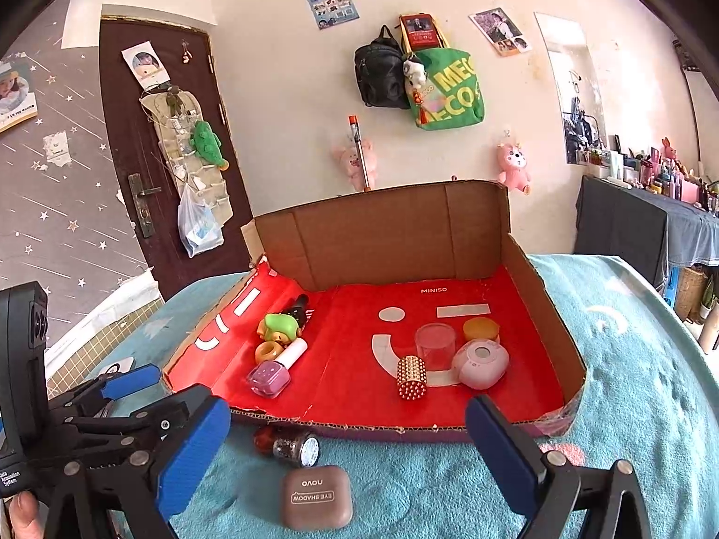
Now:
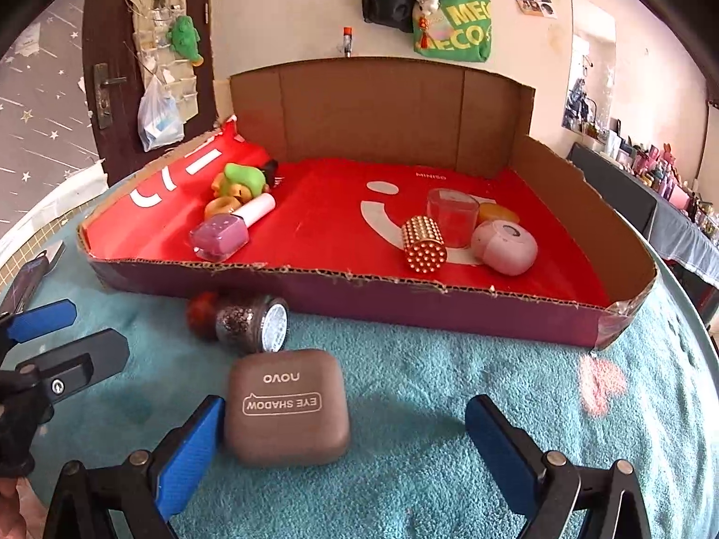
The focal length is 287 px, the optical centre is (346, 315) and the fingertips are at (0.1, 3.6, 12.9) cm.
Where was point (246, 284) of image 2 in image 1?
[290, 425]
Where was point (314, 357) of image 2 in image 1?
[332, 471]
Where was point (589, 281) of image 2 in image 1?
[551, 381]
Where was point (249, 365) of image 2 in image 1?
[294, 476]
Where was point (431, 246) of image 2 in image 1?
[414, 384]
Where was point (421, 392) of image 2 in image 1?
[401, 487]
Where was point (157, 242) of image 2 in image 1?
[223, 380]
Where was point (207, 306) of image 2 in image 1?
[267, 437]
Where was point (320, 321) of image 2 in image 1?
[341, 442]
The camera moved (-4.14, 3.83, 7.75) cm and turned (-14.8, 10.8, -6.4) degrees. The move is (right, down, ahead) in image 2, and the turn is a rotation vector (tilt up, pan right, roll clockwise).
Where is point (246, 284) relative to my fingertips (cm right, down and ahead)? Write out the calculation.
Match in image 1: (290, 425)
Lens distortion: too large to triangulate
Estimated depth ≈ 12.6 cm
Right of the camera ≈ -4.6 cm
Down from the camera ≈ -1.4 cm
From the fingertips = (right, down, depth) - fingertips = (-4.6, -1.4, 12.6) - (0.1, 3.6, 12.9) = (-4.7, -5.0, -0.3) cm
Between the fingers? no
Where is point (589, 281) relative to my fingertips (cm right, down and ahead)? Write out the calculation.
Match in image 1: (551, 381)
Lens distortion: too large to triangulate
Estimated depth ≈ 13.6 cm
Right of the camera ≈ 15.8 cm
Down from the camera ≈ -2.2 cm
From the fingertips = (right, down, depth) - fingertips = (15.8, -2.2, 13.6) - (0.1, 3.6, 12.9) = (15.7, -5.8, 0.7) cm
Between the fingers? no
